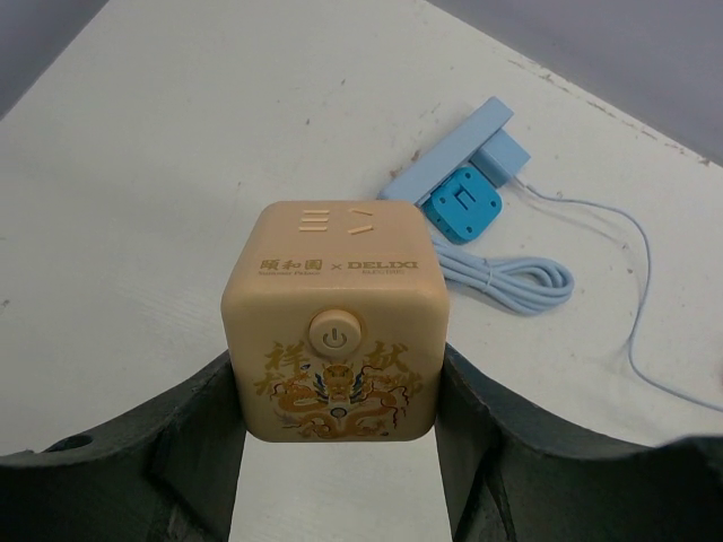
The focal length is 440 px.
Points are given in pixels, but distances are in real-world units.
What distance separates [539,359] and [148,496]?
0.379 meters

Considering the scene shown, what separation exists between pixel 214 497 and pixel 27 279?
291 millimetres

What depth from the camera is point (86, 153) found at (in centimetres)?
34.3

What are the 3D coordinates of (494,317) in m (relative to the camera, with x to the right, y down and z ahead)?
(0.113, 0.039, 0.397)

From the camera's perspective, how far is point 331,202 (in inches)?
5.40

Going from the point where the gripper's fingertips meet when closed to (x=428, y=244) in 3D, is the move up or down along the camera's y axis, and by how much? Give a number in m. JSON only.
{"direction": "up", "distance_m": 0.033}

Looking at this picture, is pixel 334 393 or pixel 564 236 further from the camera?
pixel 564 236

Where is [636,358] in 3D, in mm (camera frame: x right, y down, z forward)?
(262, 82, 427)

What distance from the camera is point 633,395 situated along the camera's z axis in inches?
16.26

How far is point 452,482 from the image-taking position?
0.114 m

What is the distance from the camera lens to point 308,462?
1.050 ft

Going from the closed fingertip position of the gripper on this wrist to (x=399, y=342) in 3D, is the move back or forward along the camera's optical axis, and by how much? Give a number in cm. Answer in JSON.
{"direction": "back", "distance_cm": 4.1}

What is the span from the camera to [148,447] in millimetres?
72

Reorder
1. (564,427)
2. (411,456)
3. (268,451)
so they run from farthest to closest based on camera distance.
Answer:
(411,456), (268,451), (564,427)

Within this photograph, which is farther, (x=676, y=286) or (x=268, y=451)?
(x=676, y=286)

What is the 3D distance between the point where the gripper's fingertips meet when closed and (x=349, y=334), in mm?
46

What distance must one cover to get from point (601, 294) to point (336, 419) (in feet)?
1.314

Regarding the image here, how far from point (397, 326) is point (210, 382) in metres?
0.047

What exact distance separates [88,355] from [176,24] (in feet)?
0.991

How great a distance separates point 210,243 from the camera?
34.8 centimetres

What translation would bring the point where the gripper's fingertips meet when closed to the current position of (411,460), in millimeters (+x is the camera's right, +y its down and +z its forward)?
(41, 120, 192)

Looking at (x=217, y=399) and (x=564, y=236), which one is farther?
(x=564, y=236)

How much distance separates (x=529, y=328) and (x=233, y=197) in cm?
28.6

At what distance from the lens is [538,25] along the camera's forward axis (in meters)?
0.511

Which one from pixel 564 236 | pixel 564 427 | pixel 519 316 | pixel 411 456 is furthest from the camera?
pixel 564 236

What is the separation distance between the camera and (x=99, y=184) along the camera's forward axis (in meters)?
0.338

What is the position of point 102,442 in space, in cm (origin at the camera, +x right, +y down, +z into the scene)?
(-4.5, 2.8, 7.3)
